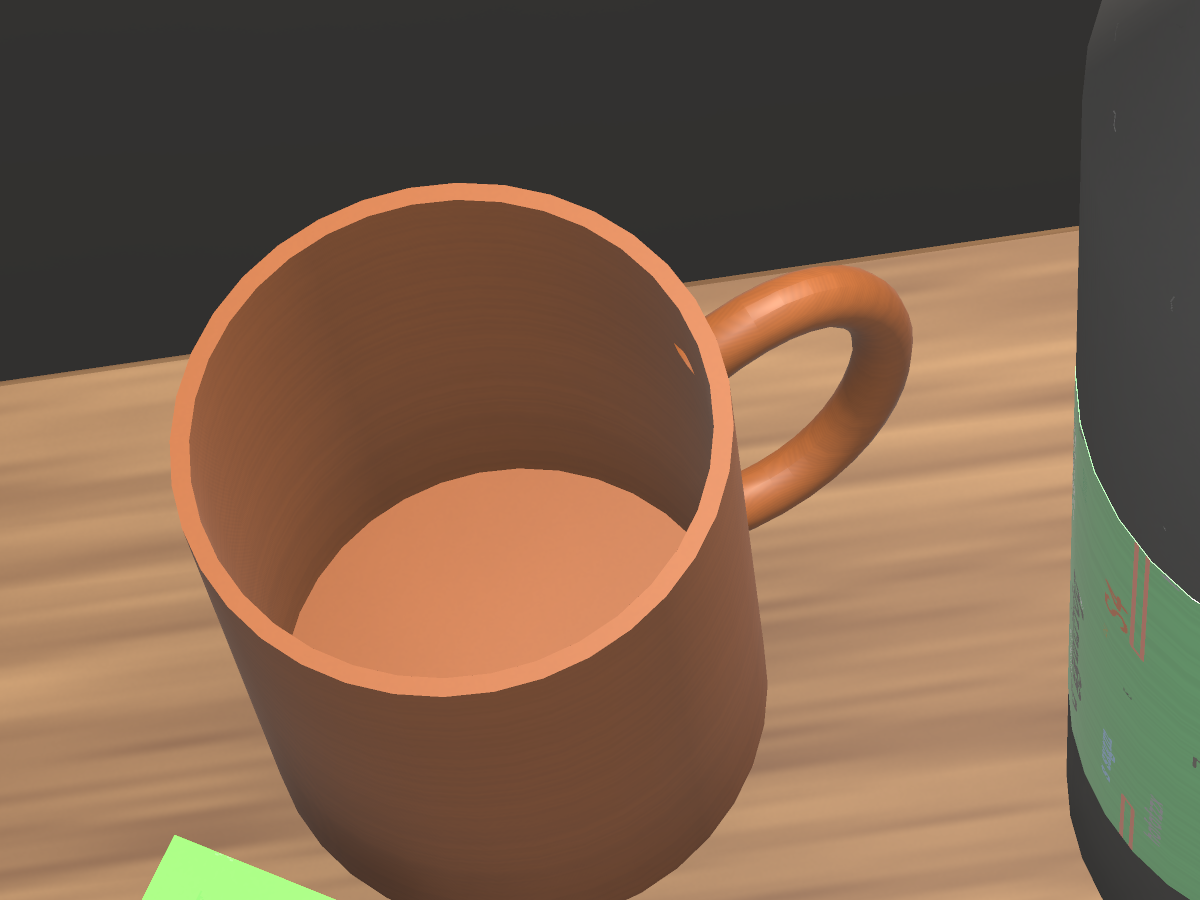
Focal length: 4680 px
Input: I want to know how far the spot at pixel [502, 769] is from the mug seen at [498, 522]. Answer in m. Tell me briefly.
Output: Just about 0.100 m.
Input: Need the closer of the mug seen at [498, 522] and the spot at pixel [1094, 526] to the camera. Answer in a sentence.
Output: The spot at pixel [1094, 526] is nearer.
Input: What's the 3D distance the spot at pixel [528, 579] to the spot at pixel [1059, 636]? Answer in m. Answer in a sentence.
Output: The distance is about 0.092 m.
